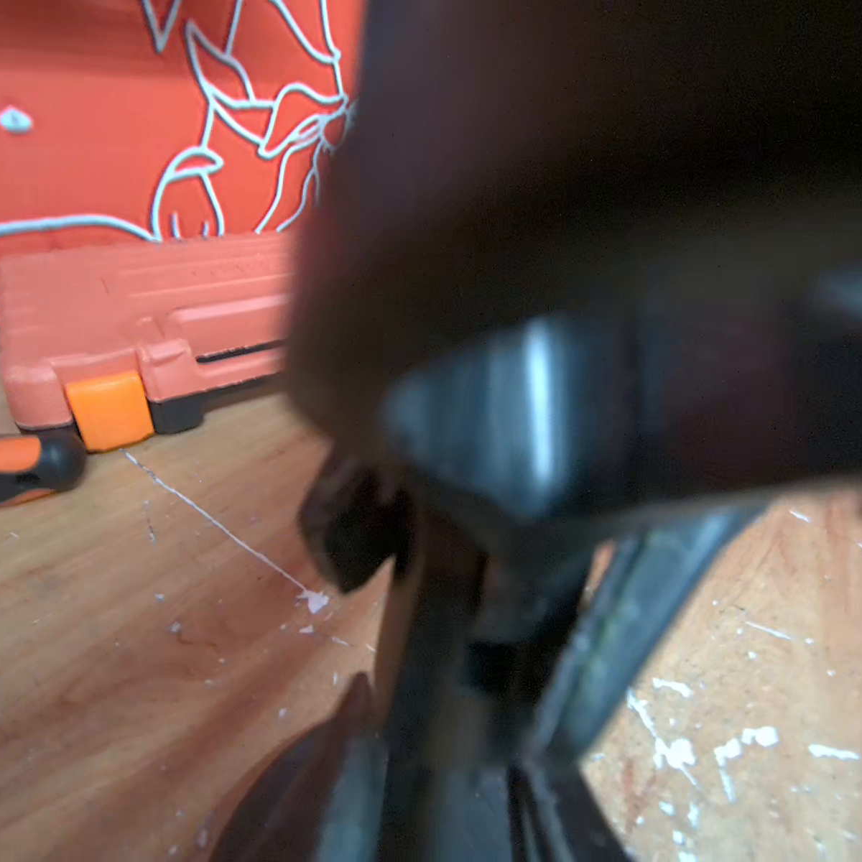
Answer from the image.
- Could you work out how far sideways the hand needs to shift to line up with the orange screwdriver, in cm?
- 20.4 cm left
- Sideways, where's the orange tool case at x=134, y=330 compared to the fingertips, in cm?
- 18.0 cm left
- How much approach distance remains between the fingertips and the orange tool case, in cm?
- 21.7 cm
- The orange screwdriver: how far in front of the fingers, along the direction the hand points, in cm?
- 13.6 cm
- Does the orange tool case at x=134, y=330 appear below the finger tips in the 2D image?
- no
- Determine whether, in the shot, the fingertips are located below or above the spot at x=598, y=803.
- above
